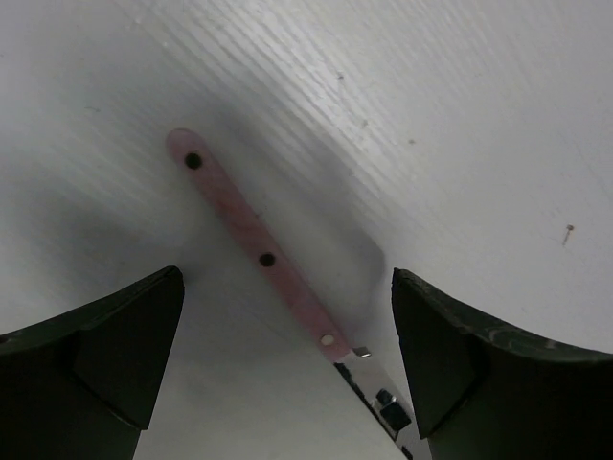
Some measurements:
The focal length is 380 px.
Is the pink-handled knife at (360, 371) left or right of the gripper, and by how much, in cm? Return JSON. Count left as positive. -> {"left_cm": -3.4}
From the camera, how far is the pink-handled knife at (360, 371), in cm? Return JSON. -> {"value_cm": 17.7}
